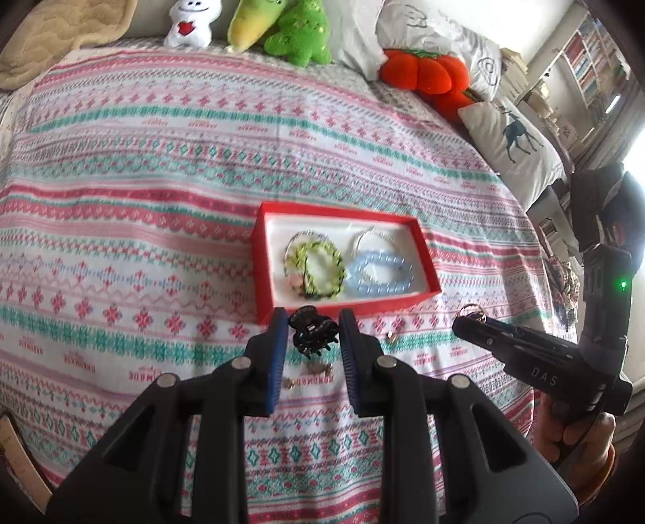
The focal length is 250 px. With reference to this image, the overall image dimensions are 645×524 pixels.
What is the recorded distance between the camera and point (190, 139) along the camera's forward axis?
24.7cm

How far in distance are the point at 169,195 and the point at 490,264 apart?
0.515 meters

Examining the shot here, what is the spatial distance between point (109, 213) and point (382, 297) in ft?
0.902

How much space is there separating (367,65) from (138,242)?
766mm

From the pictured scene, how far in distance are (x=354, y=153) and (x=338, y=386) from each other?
319 millimetres

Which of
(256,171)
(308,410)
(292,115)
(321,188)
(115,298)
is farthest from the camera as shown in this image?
(292,115)

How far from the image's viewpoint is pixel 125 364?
0.139m

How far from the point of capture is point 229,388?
6.4 cm

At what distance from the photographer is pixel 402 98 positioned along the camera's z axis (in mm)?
597

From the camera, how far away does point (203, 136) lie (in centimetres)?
25.6

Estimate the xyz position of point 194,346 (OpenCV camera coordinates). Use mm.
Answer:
(-97, 76, 178)

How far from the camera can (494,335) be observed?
0.459 ft

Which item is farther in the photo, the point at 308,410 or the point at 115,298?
the point at 308,410

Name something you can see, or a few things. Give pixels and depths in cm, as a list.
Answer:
- patterned bedspread [141, 181]: 20.6 cm

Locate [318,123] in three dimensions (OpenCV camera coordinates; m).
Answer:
(0.010, -0.199, 0.340)

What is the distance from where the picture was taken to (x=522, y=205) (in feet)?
1.846

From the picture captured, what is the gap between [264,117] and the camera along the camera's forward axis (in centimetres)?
31.3

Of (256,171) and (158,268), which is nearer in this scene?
(158,268)
